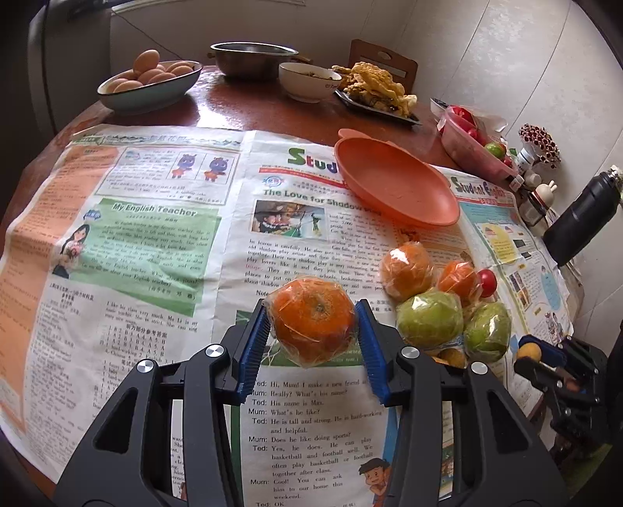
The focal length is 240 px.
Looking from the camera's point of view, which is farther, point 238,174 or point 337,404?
point 238,174

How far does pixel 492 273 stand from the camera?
0.195m

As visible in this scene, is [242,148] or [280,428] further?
[242,148]

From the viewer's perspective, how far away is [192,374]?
6.2cm

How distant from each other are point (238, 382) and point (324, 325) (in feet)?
0.147

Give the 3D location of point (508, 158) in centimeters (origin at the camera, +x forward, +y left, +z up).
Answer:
(37.4, -44.3, 20.5)

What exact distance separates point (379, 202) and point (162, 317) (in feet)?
0.615

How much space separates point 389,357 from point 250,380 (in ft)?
0.163

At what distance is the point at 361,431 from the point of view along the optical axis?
113mm

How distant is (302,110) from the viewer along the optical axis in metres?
0.341

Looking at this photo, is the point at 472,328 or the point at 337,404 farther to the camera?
the point at 472,328

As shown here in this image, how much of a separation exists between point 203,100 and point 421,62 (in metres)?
1.243

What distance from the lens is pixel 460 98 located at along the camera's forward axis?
2.611ft

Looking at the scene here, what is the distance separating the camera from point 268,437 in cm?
10.1

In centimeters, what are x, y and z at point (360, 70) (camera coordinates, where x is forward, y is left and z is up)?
(39.5, -10.4, 37.9)

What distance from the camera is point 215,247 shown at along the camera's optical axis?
0.529 feet

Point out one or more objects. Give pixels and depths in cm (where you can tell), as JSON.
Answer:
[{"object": "metal bowl", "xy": [253, 59], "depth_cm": 32.8}, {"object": "red tomato", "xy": [487, 283], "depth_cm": 19.1}, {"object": "black bottle", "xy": [580, 217]}, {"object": "white bowl", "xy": [310, 82], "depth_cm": 31.8}, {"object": "empty orange plate", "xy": [393, 183], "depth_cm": 26.6}]

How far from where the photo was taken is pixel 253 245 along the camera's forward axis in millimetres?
170
